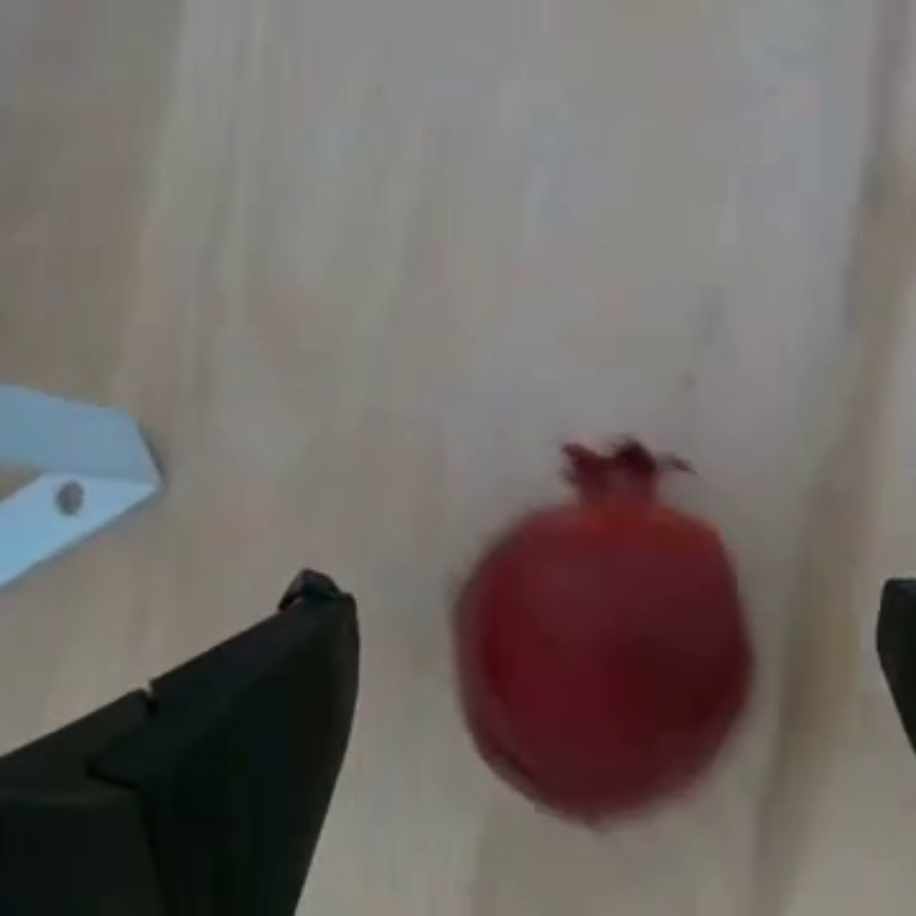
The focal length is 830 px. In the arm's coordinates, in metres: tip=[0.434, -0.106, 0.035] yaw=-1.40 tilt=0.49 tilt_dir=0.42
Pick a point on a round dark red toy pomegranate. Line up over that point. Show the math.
Round dark red toy pomegranate: at (606, 655)
Spot straight below the gripper: (617, 609)
Error right in the picture ≈ -0.001 m
Error up in the picture ≈ -0.006 m
Picture right, in the arm's axes = (cos(yaw), sin(yaw)) = (cos(-1.40), sin(-1.40)) = (0.170, -0.985)
Picture up, in the arm's axes = (-sin(yaw), cos(yaw)) = (0.985, 0.170)
Move = error right × picture right + error up × picture up = -0.001 × (0.170, -0.985) + (-0.006) × (0.985, 0.170) = (-0.006, 0.000) m
New position = tip + move = (0.434, -0.106) + (-0.006, 0.000) = (0.428, -0.106) m
Length of the move = √((-0.006)² + 0.000²) = 0.006 m
Already lined up (within 0.02 m)? 0.006 < 0.02, so yes
